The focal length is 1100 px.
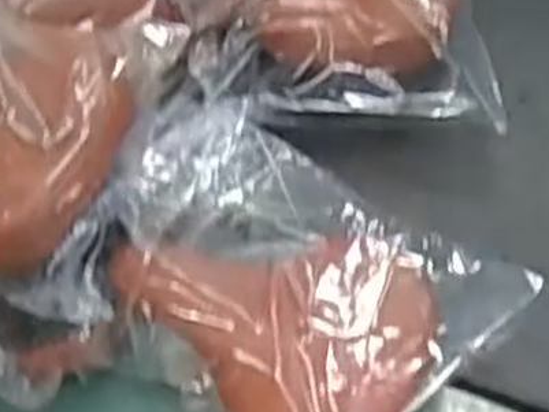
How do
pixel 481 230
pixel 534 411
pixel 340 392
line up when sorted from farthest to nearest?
pixel 481 230
pixel 534 411
pixel 340 392

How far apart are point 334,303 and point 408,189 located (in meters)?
0.204

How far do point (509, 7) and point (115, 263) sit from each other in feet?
1.529

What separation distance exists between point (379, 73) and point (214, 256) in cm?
22.5

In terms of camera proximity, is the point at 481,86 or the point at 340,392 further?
the point at 481,86

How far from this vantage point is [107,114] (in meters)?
0.821

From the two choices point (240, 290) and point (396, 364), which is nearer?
point (396, 364)

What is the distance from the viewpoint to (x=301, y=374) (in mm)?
788

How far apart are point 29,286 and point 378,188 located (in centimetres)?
31.2

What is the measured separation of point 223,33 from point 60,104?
0.685 feet

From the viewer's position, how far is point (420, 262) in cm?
81.1

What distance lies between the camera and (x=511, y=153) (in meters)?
0.974

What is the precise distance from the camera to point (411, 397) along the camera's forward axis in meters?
0.785

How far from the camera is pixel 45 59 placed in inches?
32.61

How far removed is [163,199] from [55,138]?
0.131 m

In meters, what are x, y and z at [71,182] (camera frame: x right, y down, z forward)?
(-0.145, -0.017, 0.810)

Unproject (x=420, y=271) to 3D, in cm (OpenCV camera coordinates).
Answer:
(10.8, 4.9, 80.9)

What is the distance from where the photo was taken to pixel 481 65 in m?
0.962

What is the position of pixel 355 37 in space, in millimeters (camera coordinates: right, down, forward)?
(71, -147, 962)

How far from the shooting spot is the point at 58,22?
0.922 meters

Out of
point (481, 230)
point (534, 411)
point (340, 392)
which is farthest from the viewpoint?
point (481, 230)

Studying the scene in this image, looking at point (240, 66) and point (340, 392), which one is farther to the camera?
point (240, 66)

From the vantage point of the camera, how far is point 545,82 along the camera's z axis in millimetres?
1008
